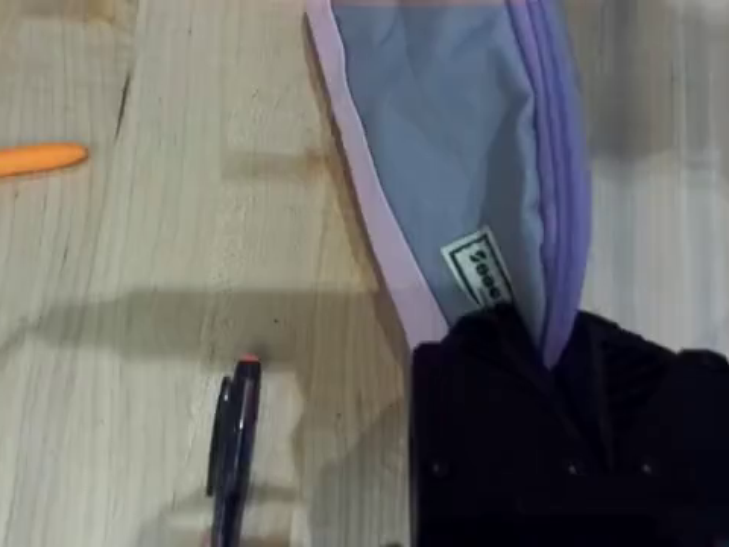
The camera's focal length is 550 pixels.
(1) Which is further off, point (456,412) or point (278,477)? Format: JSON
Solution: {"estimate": "point (278,477)"}
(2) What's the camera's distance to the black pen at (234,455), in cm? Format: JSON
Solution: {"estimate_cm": 22.6}
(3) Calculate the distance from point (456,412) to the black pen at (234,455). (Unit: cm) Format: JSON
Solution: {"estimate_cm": 12.4}
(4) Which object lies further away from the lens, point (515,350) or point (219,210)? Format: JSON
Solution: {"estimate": "point (219,210)"}
